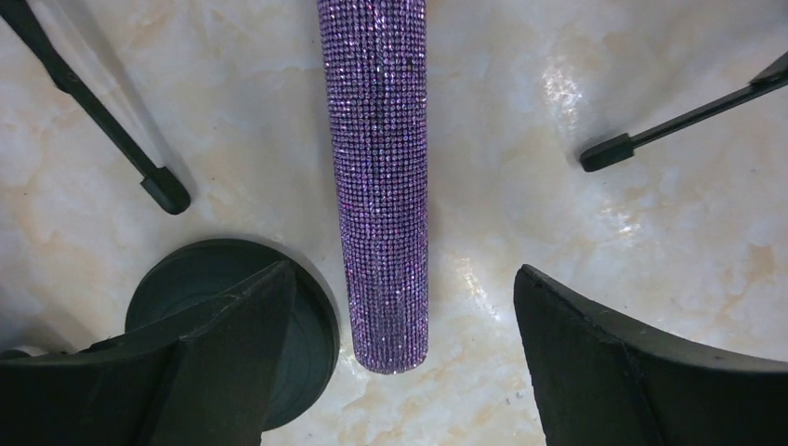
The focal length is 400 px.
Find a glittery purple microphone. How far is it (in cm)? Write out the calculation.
Pixel: (381, 167)
Endpoints: (336, 187), (427, 186)
Size in the image = √((427 − 336)² + (187 − 186)²) = 91 px
Physical size ≈ 3.7 cm
Distance = focal length × physical size ÷ size in the image = 400 × 3.7 ÷ 91 = 16.3 cm
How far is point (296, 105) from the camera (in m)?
0.18
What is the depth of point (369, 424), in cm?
23.2
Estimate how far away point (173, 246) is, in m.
0.20
